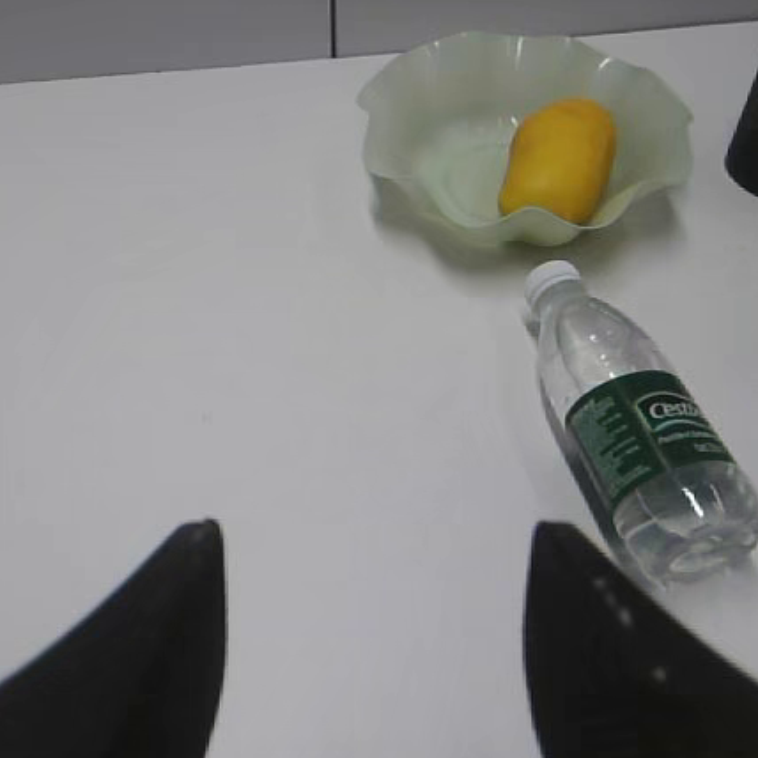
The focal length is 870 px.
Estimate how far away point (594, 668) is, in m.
0.090
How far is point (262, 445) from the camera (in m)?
0.437
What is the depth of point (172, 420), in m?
0.448
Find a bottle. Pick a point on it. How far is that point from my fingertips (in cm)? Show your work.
Where the fingertips would meet: pixel (373, 608), depth ≈ 12.0 cm
Bottle: pixel (647, 436), depth ≈ 38.1 cm
Forward = object depth - fingertip depth = 38.1 - 12.0 = 26.1 cm
Right of the fingertips ≈ 12.5 cm
Down from the fingertips ≈ 0.2 cm
Total distance = sqrt(forward^2 + right^2 + down^2) = sqrt(26.1^2 + 12.5^2 + 0.2^2) = 28.9 cm
